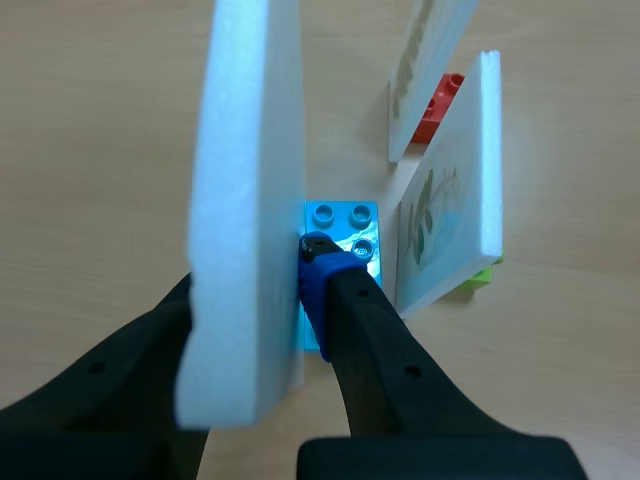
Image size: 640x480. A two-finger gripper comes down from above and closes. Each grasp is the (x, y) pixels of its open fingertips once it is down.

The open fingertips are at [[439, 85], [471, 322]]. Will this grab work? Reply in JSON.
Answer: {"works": true}

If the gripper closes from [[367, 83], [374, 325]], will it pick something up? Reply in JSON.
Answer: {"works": false, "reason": "misses"}

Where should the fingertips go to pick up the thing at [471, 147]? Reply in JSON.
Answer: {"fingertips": [[395, 192], [510, 191]]}

